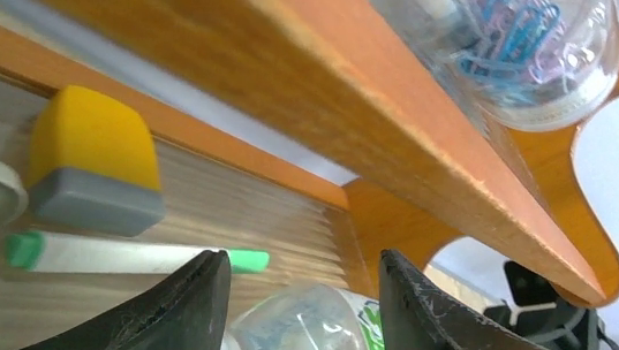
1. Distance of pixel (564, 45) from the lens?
6 in.
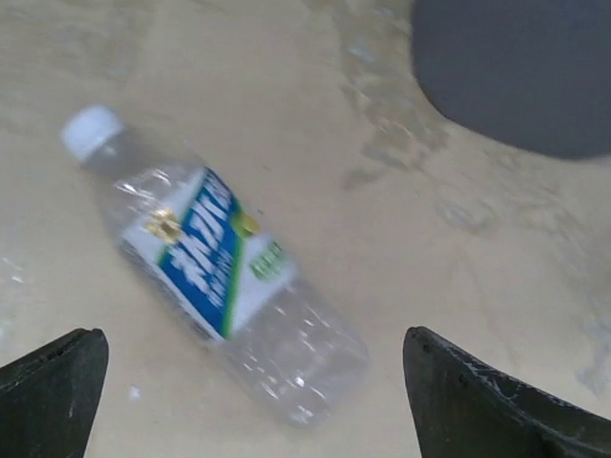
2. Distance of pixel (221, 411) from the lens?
12 in.
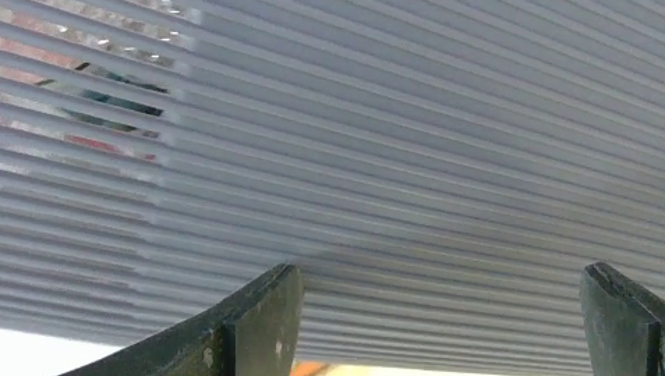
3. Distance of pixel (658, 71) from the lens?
6 in.
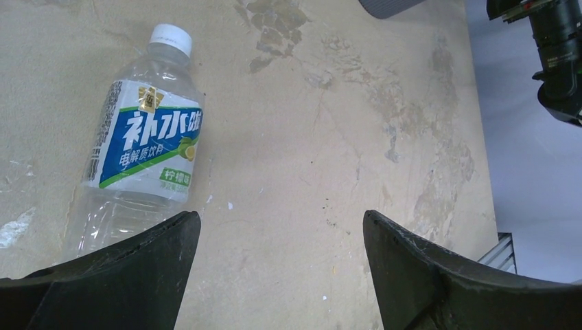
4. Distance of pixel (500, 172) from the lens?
26 in.
